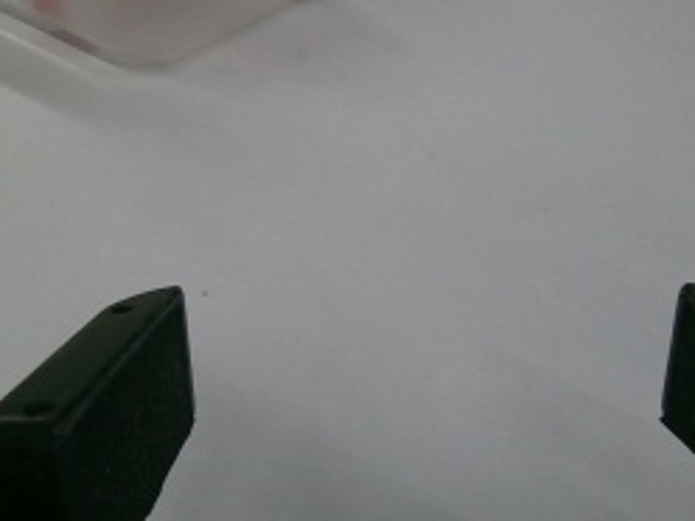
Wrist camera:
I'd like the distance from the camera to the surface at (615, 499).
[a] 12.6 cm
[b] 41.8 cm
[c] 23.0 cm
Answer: a
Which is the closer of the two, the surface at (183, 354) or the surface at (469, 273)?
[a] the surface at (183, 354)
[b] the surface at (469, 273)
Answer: a
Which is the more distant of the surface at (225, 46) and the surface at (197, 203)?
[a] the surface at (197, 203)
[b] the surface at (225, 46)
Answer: b
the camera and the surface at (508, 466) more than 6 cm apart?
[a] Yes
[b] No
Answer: a
